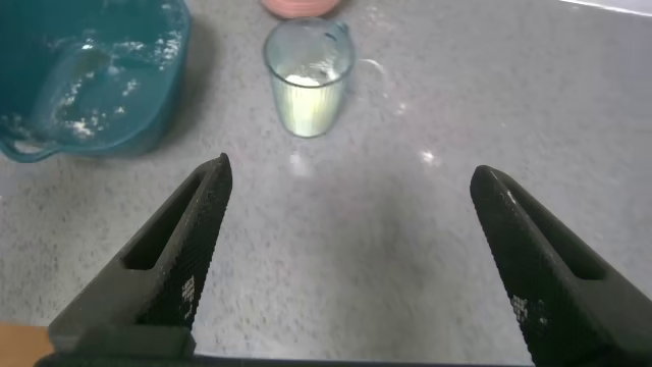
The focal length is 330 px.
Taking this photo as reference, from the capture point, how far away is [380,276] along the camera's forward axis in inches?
13.60

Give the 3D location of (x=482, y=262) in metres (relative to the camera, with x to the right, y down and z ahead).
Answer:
(0.172, 0.082, 0.356)

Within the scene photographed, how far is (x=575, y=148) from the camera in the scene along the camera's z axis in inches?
16.23

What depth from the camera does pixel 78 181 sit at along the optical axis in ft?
1.187

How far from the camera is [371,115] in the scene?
41.1cm

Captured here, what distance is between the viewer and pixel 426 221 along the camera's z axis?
36.8cm

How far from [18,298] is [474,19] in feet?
2.109

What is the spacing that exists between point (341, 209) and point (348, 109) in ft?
0.425

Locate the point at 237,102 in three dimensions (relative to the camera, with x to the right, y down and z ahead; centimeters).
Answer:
(-10.5, -10.4, 40.7)

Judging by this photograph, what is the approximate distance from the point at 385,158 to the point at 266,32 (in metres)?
0.238

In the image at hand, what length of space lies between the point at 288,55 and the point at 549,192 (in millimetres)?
341

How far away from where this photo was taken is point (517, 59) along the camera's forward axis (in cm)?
45.5

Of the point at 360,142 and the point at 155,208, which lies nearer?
the point at 155,208

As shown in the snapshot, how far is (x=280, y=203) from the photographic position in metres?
0.366

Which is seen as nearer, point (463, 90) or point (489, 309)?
point (489, 309)

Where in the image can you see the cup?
(306, 75)

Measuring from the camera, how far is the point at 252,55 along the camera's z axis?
43.2cm

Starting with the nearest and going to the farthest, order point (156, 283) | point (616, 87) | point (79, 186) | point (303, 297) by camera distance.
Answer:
point (156, 283) → point (303, 297) → point (79, 186) → point (616, 87)
